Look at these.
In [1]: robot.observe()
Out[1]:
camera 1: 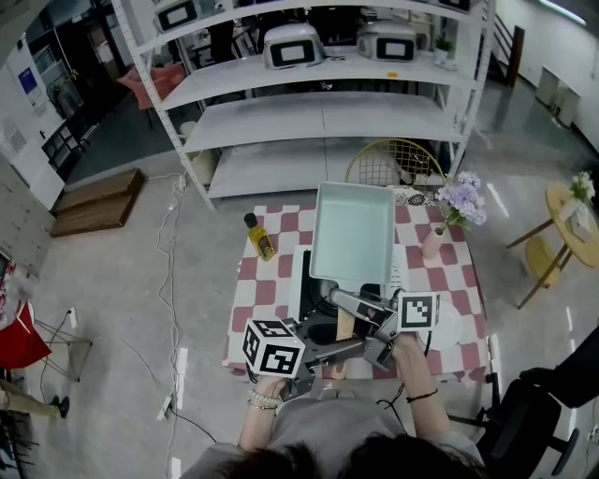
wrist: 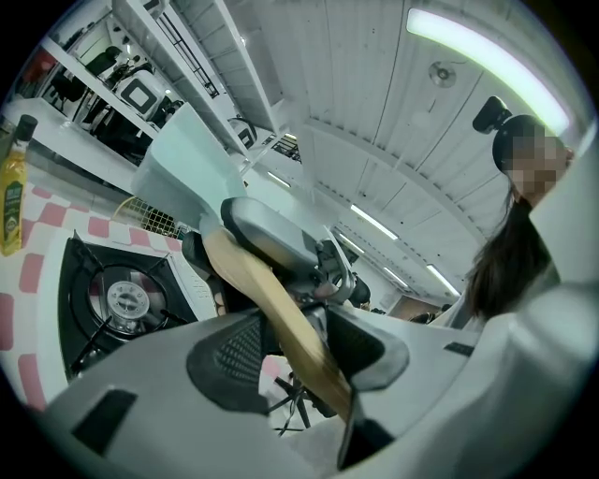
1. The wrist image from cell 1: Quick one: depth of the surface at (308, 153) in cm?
about 281 cm
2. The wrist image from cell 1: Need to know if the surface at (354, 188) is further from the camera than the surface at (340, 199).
no
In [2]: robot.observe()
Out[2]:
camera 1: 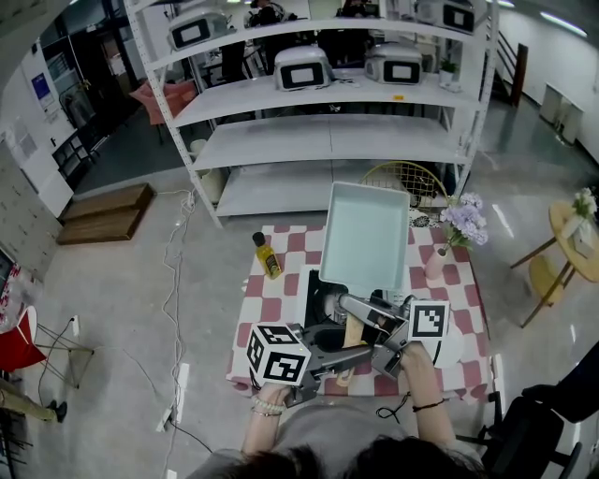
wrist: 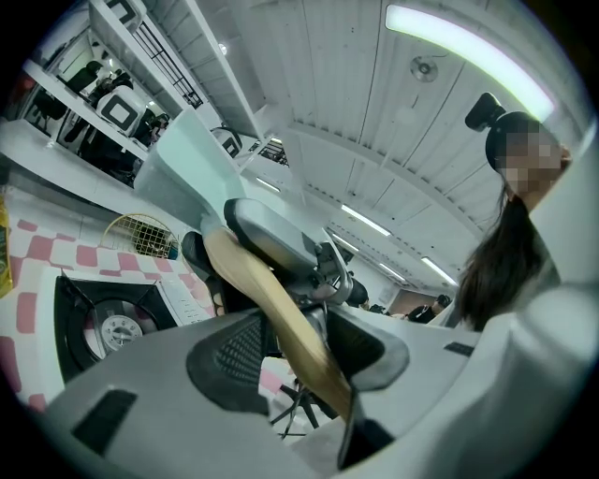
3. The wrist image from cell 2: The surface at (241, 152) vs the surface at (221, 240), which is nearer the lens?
the surface at (221, 240)
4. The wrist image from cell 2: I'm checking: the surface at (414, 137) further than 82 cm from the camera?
yes
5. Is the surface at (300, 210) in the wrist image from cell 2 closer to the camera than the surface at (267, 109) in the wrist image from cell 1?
no
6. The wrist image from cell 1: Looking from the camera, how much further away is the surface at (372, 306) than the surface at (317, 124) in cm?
about 304 cm
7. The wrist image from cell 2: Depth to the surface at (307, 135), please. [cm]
about 201 cm
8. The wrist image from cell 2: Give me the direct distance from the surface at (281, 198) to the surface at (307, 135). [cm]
about 309 cm
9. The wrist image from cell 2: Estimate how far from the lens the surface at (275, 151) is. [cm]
about 441 cm
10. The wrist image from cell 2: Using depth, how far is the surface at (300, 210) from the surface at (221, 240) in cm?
about 489 cm
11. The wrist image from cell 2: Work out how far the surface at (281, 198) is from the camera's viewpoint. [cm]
about 499 cm
